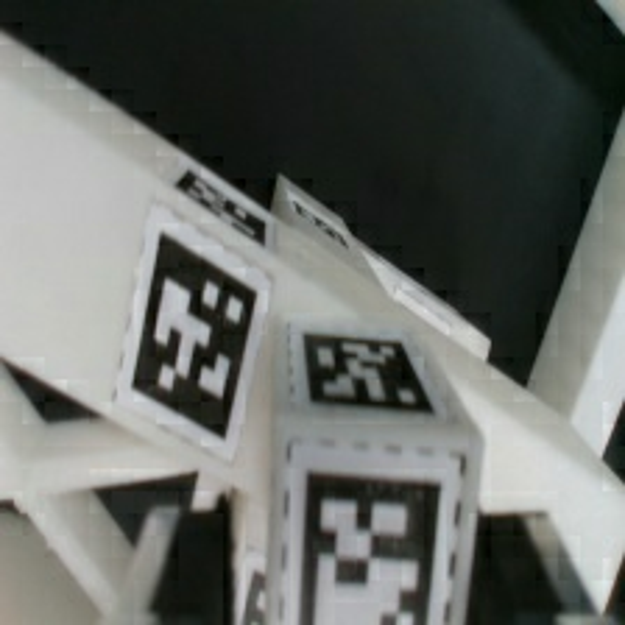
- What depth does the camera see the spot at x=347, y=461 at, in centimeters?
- Close to 5.5cm.
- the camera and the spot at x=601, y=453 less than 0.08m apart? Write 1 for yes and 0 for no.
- 0
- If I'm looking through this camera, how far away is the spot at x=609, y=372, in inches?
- It's roughly 7.3in from the lens.
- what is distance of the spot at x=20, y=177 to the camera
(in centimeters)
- Close to 8.5cm.
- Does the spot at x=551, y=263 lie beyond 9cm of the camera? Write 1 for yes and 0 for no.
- 1
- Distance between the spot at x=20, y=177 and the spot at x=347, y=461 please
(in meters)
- I get 0.072m.
